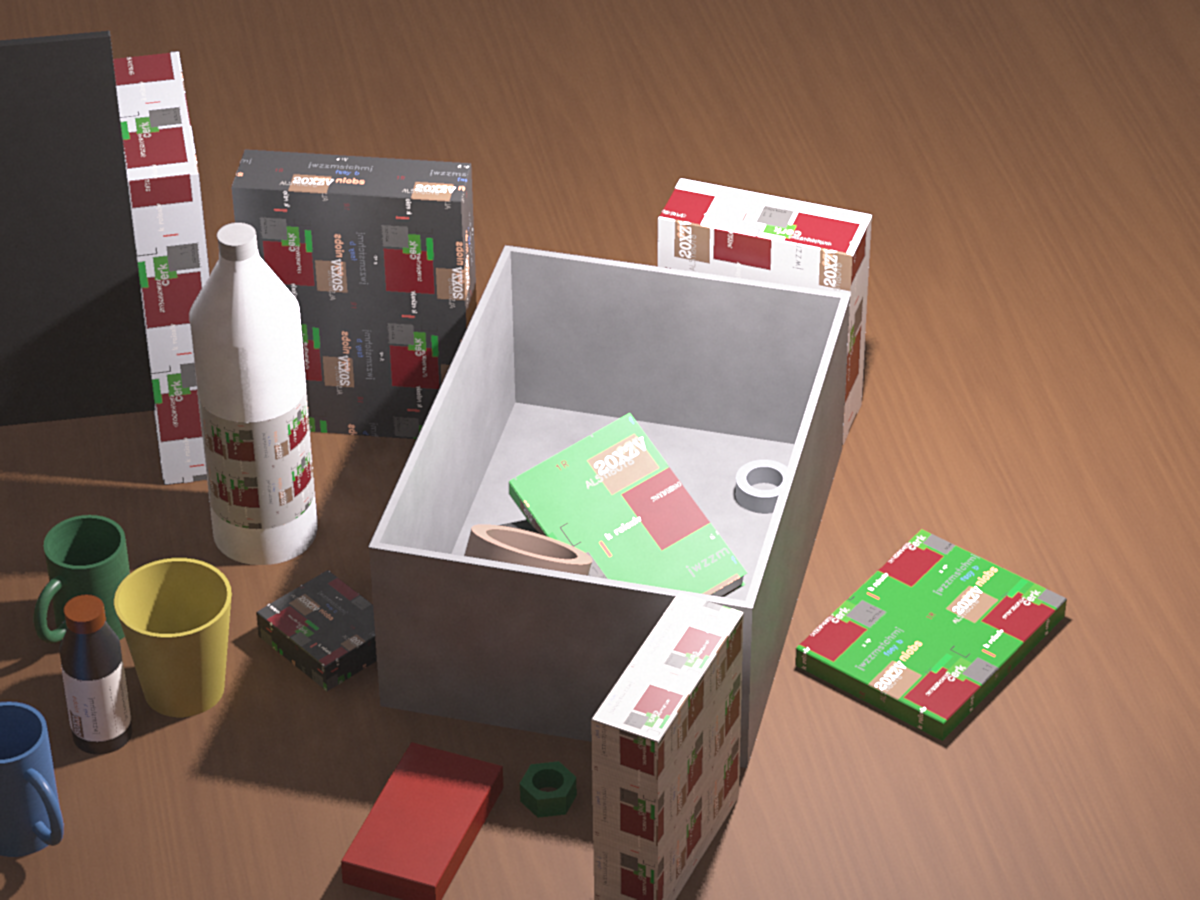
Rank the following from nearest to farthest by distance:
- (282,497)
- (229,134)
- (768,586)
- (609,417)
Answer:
(768,586)
(282,497)
(609,417)
(229,134)

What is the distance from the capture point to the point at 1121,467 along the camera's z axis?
2864mm

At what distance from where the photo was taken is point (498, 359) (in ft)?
9.333

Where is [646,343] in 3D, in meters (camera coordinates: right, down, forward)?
(0.040, -0.092, 2.856)

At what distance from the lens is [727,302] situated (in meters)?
2.806

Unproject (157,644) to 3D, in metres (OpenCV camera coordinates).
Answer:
(-0.344, 0.151, 2.570)

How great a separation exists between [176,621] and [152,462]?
0.259 m

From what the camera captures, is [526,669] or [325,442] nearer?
[526,669]

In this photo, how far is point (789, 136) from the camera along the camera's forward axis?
3.256 meters

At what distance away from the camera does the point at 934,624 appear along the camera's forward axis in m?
2.682

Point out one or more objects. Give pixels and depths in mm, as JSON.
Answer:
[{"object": "bottle", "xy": [253, 406], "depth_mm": 2667}, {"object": "mug", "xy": [26, 783], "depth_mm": 2479}]

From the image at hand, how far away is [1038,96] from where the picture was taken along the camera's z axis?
3.306 meters

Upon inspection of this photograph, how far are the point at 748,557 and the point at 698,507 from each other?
85 mm

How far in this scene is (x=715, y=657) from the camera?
240.5 centimetres

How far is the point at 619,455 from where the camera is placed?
8.973 feet

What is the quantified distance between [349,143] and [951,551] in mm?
832

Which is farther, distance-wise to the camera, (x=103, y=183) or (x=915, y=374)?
(x=915, y=374)

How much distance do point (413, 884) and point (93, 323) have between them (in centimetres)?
54.2
